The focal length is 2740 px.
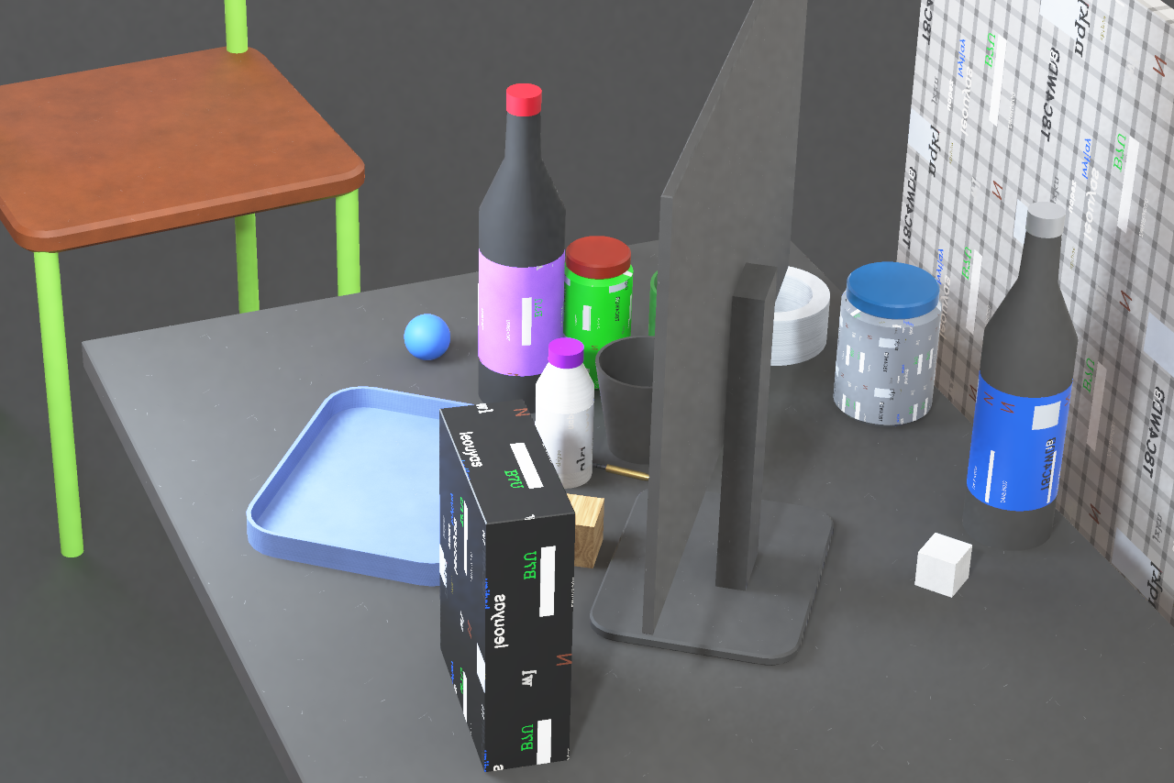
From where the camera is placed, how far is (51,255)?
10.529 feet

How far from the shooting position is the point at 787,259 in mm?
2399

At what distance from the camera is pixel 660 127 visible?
4517 millimetres

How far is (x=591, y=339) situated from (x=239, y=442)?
326 mm

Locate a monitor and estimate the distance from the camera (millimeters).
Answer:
(722, 380), 2107 millimeters

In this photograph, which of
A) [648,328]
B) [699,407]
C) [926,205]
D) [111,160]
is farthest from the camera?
[111,160]

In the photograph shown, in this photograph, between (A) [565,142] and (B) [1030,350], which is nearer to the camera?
(B) [1030,350]

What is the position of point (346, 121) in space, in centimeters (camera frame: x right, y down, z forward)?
(-39.6, -44.4, 450.9)

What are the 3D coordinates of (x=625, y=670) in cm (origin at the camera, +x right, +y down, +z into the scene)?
(3.0, 21.8, 214.3)

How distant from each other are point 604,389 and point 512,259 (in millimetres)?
139

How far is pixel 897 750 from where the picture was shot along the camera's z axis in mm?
2066

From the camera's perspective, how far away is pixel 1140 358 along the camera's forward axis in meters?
2.484

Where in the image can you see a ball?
(426, 336)

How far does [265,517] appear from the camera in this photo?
230.6 centimetres

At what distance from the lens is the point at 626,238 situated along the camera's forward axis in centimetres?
418.4

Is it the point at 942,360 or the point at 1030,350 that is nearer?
the point at 1030,350

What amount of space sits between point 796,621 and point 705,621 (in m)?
0.073

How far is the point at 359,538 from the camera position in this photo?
228.3 cm

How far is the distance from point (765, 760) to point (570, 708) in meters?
0.155
